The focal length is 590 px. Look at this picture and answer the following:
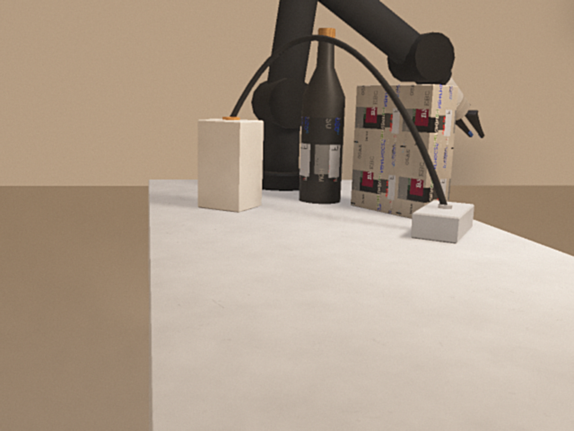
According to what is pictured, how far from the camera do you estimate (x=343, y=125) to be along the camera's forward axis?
1.03 meters

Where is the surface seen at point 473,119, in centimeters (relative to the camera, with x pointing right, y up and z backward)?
(42.6, 21.7, -133.6)

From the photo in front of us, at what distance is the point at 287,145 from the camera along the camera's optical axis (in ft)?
3.88

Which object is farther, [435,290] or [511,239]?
[511,239]

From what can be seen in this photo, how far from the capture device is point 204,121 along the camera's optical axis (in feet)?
3.05

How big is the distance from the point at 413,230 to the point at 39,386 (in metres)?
1.29

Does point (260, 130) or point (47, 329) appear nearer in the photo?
point (260, 130)

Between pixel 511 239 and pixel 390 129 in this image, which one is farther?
pixel 390 129

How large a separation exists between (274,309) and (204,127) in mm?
499

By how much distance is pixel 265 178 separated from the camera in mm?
1173

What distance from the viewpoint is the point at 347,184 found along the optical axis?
1305 millimetres

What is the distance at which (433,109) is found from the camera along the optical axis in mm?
876

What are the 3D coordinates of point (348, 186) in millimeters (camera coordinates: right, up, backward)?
(134, 63, -1276)

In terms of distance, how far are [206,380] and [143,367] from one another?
1.50m

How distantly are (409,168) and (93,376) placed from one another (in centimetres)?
121.4

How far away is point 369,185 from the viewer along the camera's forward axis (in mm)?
990

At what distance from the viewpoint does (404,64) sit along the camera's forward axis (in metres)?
1.23
